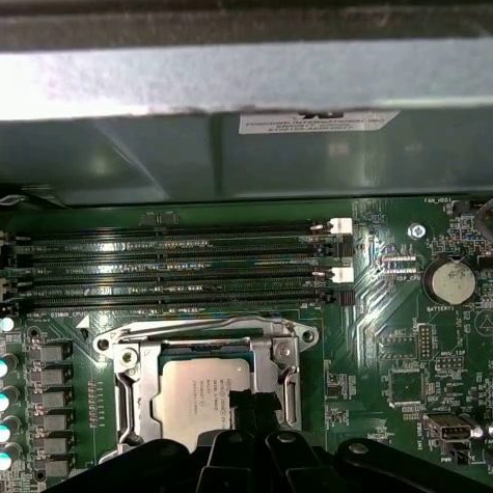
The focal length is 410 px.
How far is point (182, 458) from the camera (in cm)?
10.5
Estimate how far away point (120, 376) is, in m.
0.183
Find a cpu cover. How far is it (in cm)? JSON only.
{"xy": [128, 384], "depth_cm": 18.3}
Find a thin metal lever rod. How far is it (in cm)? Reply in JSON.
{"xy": [199, 327], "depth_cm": 18.5}
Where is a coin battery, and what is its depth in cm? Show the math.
Pixel: (447, 280)
Edges: (426, 270), (474, 293)
Span in the image = √((474 - 426)² + (293 - 270)²) = 53 px
Actual span ≈ 2.3 cm
Distance from the camera = focal length · actual span / span in the image = 410 · 2.3 / 53 = 17.8 cm
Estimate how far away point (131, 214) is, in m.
0.187
